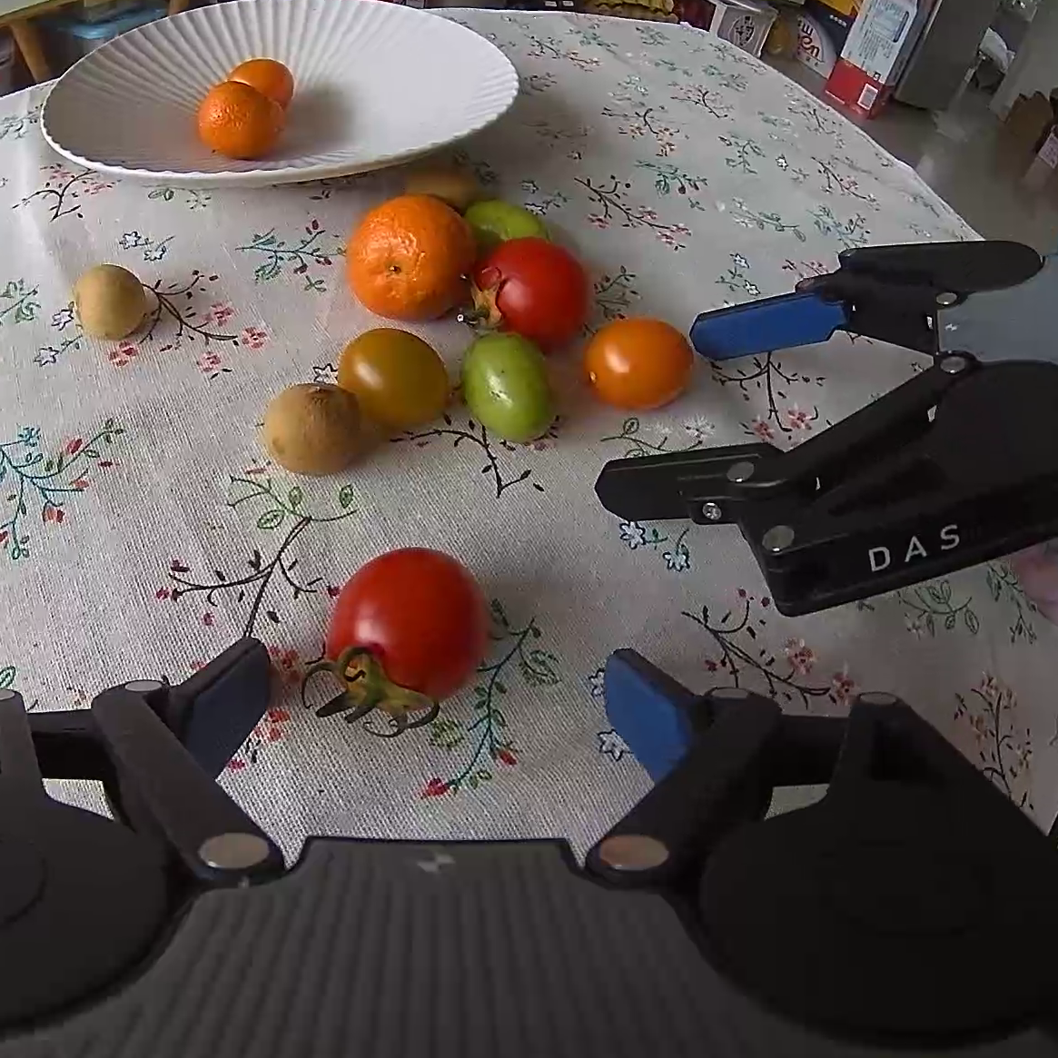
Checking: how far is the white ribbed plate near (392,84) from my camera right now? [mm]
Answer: That's 287 mm.
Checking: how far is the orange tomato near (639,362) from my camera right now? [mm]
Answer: That's 197 mm.
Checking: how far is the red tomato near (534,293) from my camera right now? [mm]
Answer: That's 200 mm.
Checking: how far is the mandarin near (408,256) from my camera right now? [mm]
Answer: That's 195 mm.
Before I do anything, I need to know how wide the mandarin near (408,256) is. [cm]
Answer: 4.0 cm, roughly.
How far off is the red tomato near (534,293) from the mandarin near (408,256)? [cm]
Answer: I'd say 4.0 cm.
